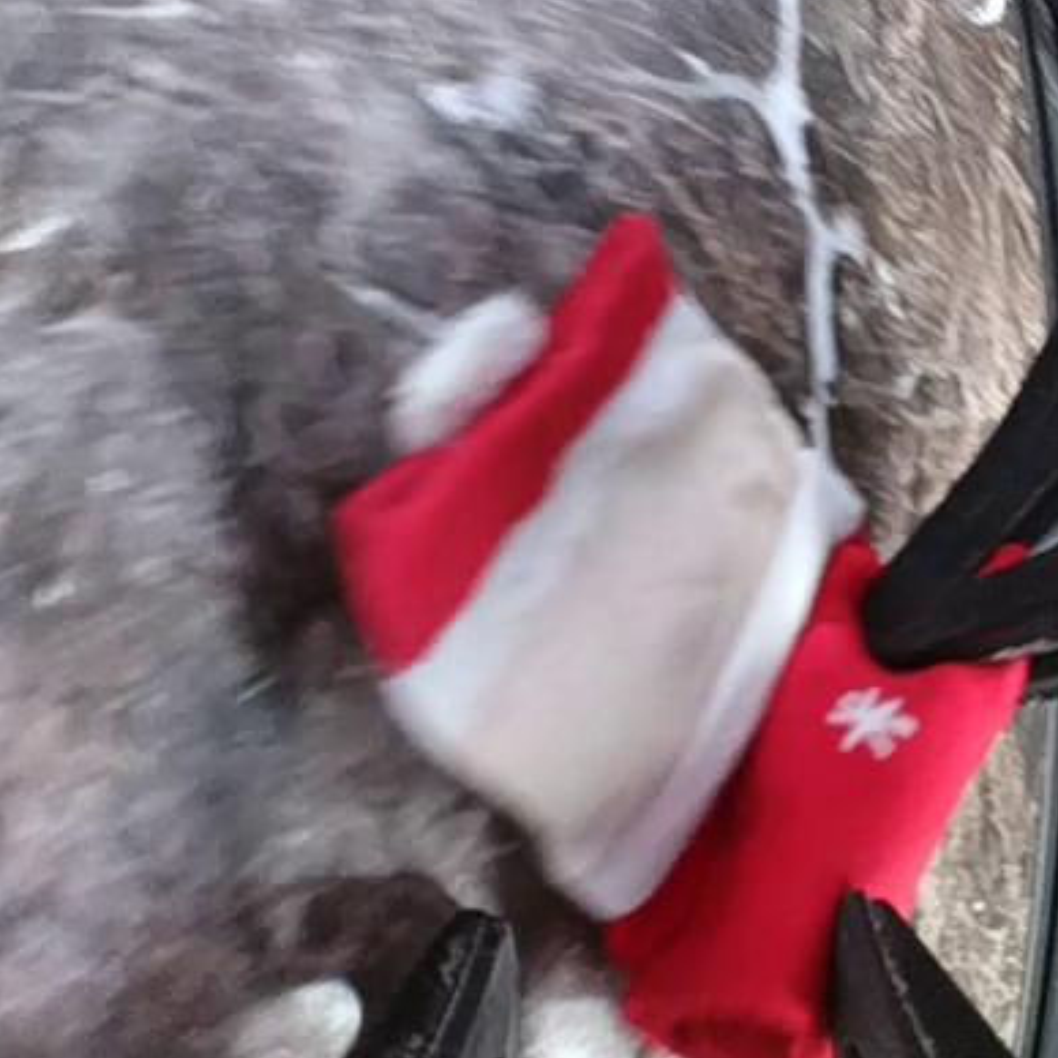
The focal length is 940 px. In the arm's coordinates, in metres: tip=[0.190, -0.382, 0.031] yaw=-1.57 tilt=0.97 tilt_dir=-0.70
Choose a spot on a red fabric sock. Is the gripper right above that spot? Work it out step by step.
Red fabric sock: pixel (841, 800)
Going straight down, the gripper lands at: (577, 915)
Gap right in the picture ≈ 0.025 m
Gap up in the picture ≈ 0.013 m
Picture right, in the arm's axes = (cos(yaw), sin(yaw)) = (cos(-1.57), sin(-1.57)) = (0.001, -1.000)
Picture up, in the arm's axes = (-sin(yaw), cos(yaw)) = (1.000, 0.001)
Move = gap right · picture right + gap up · picture up = 0.025 · (0.001, -1.000) + 0.013 · (1.000, 0.001) = (0.013, -0.025) m
Target = tip + move = (0.190, -0.382) + (0.013, -0.025) = (0.203, -0.407) m
Distance to move = √(0.013² + (-0.025)²) = 0.028 m
Lined up (within 0.02 m)? 0.028 ≥ 0.02, so no
